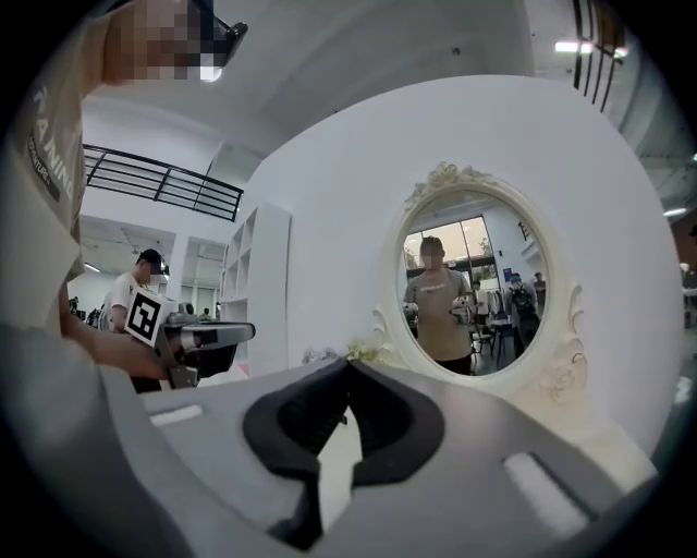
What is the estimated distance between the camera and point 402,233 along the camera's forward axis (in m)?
0.559

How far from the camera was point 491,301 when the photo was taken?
0.390 m

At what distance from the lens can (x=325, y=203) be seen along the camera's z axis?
0.910 m

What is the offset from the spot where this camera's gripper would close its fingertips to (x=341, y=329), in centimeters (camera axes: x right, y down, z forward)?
(-1.7, 16.0, 59.5)

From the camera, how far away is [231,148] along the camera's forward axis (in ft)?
9.499

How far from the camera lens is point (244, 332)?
0.693 feet

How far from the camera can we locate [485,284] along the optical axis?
1.338ft

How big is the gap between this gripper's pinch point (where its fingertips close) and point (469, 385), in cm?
50.1

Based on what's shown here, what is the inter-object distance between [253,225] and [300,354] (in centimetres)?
102.5

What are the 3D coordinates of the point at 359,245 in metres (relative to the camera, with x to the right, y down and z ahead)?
(0.056, -0.151, 0.697)

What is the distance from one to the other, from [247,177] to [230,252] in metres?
3.336

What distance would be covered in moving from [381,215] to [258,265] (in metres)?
0.798

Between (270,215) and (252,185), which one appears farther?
(252,185)

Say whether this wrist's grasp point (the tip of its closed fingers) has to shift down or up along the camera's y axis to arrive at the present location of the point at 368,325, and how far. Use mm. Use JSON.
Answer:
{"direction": "down", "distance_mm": 116}

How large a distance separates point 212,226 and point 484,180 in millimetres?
3596

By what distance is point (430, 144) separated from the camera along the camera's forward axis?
1.722 ft

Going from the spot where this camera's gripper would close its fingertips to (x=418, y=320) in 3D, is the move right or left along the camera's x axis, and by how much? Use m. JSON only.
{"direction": "right", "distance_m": 0.242}

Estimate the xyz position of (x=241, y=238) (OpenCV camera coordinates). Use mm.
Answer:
(-1029, -417, 1426)

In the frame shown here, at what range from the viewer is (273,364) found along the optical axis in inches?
37.08

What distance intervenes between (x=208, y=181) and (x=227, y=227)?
1115 millimetres

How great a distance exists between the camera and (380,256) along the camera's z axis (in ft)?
2.012

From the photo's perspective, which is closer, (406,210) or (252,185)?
(406,210)

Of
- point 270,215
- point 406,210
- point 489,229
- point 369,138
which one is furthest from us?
point 270,215

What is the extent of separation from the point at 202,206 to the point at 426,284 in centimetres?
377.8

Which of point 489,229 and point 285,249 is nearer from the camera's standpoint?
point 489,229

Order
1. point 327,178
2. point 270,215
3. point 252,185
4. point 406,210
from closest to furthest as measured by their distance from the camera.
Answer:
point 406,210 < point 327,178 < point 270,215 < point 252,185

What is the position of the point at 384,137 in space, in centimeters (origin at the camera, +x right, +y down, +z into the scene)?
(19.4, -72.8, 67.6)
